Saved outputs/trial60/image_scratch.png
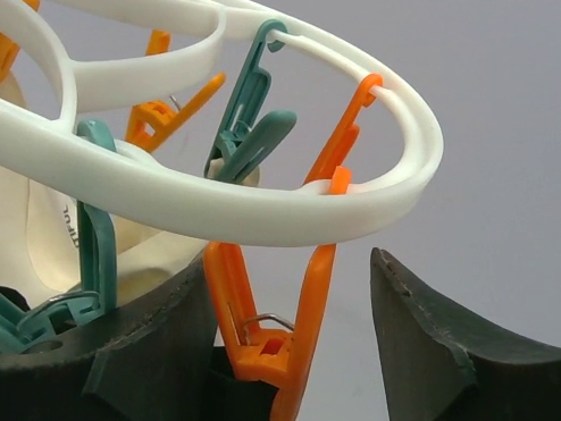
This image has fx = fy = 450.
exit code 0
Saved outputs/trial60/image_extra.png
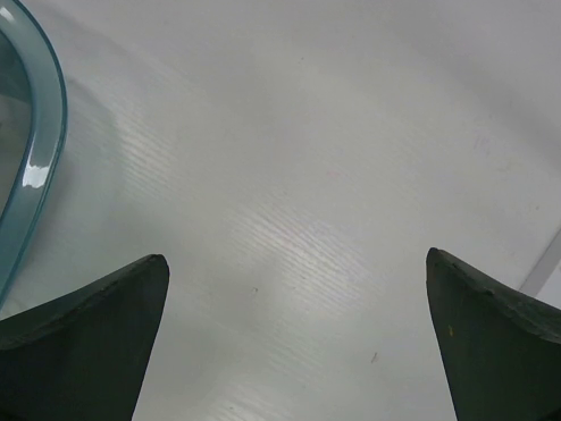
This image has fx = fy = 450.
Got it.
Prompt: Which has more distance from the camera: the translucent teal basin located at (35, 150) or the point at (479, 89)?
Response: The point at (479, 89)

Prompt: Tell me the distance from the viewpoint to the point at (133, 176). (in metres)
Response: Approximately 0.275 meters

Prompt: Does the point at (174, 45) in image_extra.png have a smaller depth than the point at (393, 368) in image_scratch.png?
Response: Nope

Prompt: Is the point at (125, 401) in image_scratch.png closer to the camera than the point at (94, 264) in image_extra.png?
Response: Yep

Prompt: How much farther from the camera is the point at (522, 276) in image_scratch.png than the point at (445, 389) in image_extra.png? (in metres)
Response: 0.059 meters

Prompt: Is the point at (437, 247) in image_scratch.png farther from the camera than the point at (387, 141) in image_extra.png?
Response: Yep

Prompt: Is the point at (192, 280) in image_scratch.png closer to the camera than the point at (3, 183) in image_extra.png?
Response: Yep

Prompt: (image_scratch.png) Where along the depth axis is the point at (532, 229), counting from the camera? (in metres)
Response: Approximately 0.338 meters

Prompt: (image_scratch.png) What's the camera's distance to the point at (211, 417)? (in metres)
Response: Approximately 0.123 meters

